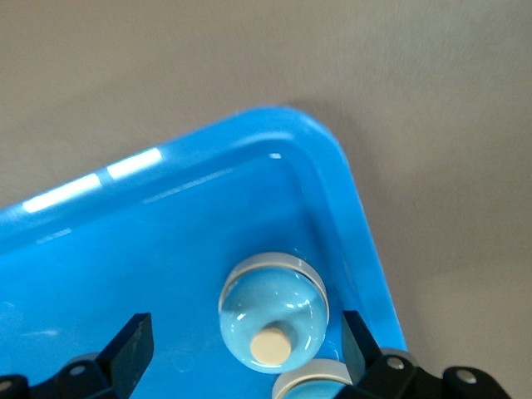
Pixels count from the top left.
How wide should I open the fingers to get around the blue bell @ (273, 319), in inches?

2.3 inches.

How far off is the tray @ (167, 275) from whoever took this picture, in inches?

7.8 inches.

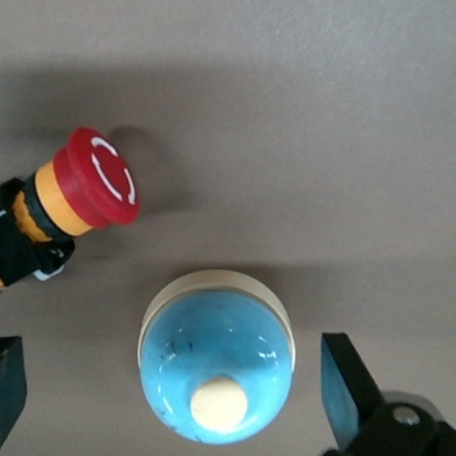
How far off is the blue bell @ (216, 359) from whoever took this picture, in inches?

6.9 inches.

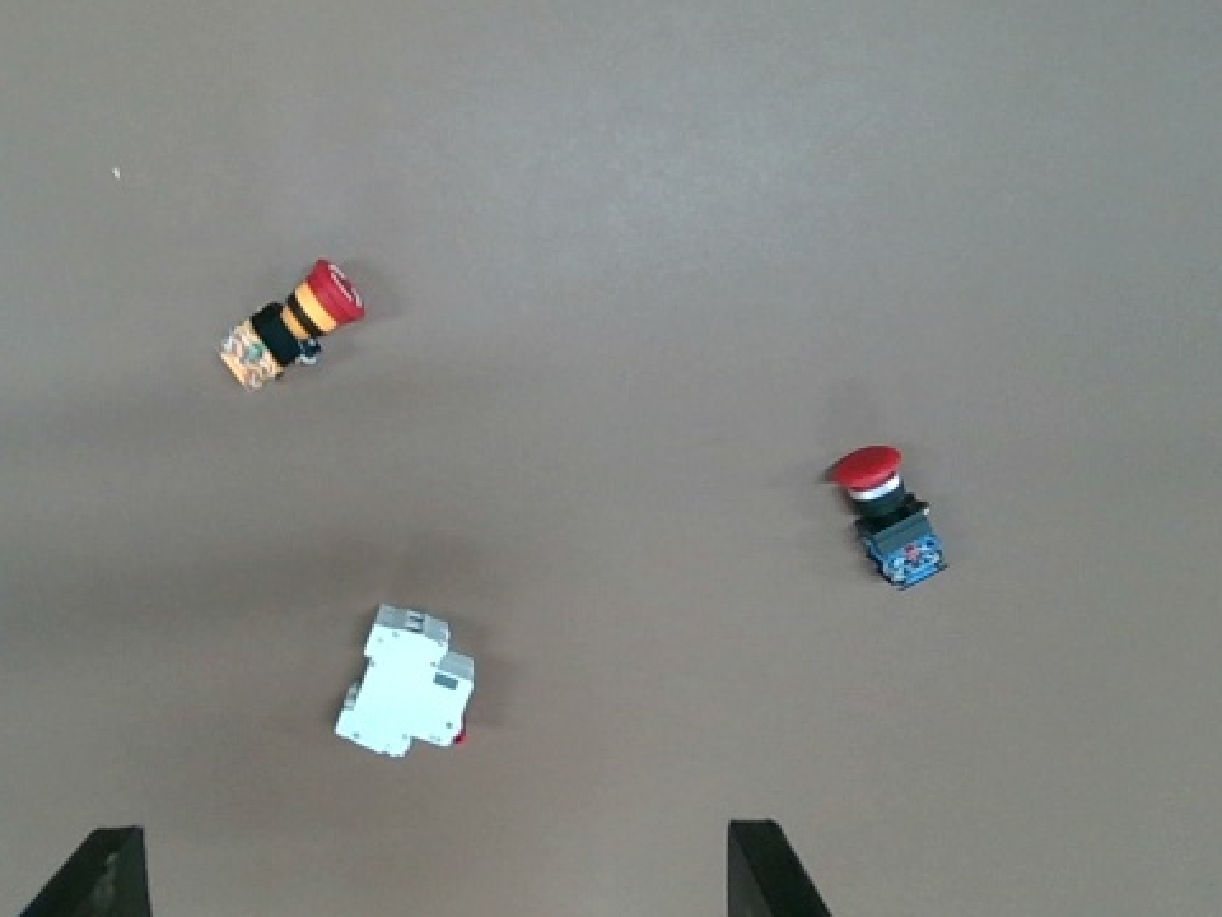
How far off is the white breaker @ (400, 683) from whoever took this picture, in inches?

22.4 inches.

